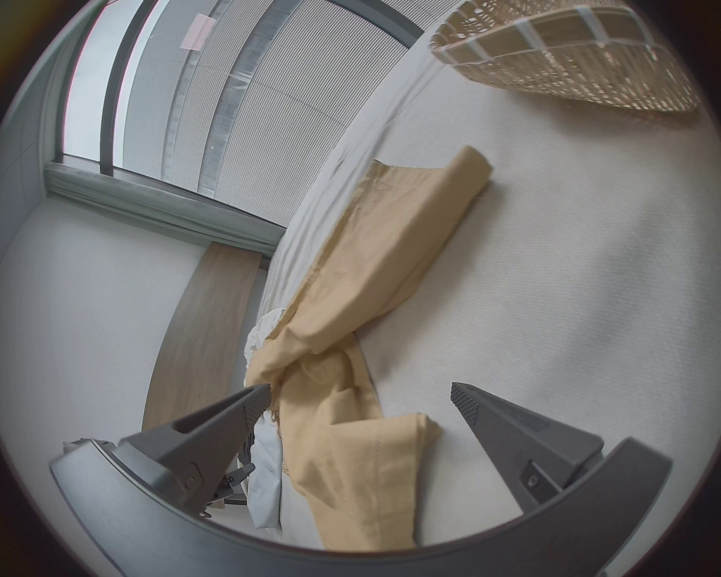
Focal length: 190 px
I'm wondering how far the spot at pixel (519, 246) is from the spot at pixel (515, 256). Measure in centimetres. 0.6 cm.
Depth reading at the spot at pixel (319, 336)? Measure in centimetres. 14.8 cm.
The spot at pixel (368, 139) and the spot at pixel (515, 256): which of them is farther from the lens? The spot at pixel (368, 139).
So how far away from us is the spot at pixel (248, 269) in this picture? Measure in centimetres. 121.0 cm.
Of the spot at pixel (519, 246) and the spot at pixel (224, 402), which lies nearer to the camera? The spot at pixel (224, 402).
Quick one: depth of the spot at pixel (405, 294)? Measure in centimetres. 14.8 cm.
